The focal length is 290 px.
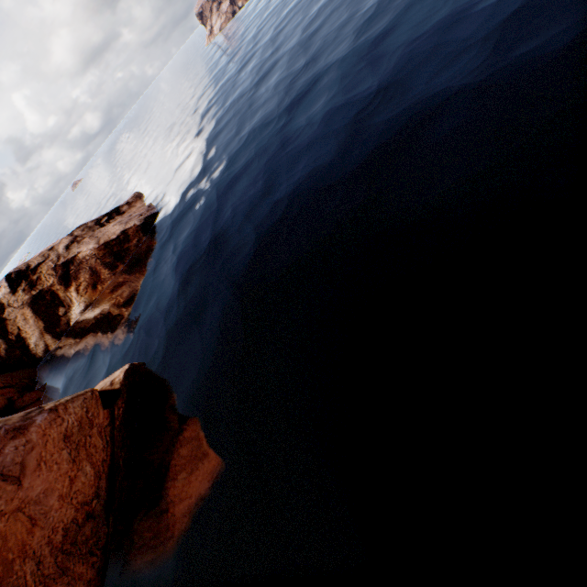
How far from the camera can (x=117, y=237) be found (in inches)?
1674

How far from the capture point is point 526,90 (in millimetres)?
14758

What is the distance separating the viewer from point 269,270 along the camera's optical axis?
20625 millimetres

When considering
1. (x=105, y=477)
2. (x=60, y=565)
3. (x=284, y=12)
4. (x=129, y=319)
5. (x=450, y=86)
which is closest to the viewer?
(x=60, y=565)

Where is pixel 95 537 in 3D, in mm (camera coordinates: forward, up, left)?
(16156, -13455, 10880)

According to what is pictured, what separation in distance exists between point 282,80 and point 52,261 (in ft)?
136

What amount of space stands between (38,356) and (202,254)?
120 ft

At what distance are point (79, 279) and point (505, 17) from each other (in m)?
53.1

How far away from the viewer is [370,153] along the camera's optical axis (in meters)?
20.1

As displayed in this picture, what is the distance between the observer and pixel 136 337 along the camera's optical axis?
28469 mm

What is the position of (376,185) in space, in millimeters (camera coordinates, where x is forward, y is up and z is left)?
(18141, 6661, -5130)

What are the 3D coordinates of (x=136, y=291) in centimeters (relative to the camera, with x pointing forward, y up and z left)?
(3484, 27, 1867)

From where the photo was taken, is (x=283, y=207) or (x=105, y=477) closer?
(x=105, y=477)

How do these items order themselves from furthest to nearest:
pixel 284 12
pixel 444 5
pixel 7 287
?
pixel 284 12 > pixel 7 287 > pixel 444 5

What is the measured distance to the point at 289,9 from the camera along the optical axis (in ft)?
202

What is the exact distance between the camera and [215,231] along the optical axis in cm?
2930

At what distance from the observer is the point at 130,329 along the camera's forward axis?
30203mm

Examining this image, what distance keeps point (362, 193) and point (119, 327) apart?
29048 mm

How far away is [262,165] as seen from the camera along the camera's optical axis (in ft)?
99.4

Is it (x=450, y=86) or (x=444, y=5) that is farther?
(x=444, y=5)

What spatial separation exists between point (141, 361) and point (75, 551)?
1277 centimetres

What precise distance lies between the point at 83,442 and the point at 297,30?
62.6 m

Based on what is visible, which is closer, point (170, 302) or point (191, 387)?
point (191, 387)
